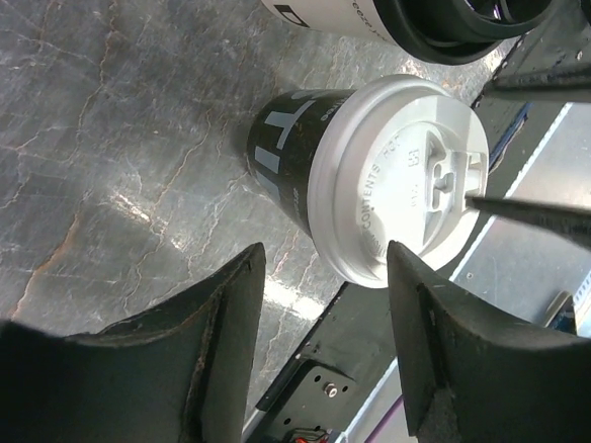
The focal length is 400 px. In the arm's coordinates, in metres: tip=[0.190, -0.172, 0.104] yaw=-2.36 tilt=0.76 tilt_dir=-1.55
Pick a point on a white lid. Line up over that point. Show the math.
White lid: pixel (401, 155)
Where the gripper would land: (325, 251)
Error right in the image ≈ 0.031 m
Error up in the image ≈ 0.033 m
Image right, in the arm's axes = (cos(yaw), sin(yaw)) = (cos(-2.36), sin(-2.36)) = (-0.710, -0.704)
Image up, in the arm's axes = (-sin(yaw), cos(yaw)) = (0.704, -0.710)
Move = error right × image right + error up × image up = 0.031 × (-0.710, -0.704) + 0.033 × (0.704, -0.710) = (0.001, -0.045) m
New position = tip + move = (0.190, -0.172) + (0.001, -0.045) = (0.191, -0.217) m
Distance to move = √(0.001² + (-0.045)²) = 0.045 m
Lined up already (within 0.02 m)? 0.045 ≥ 0.02, so no
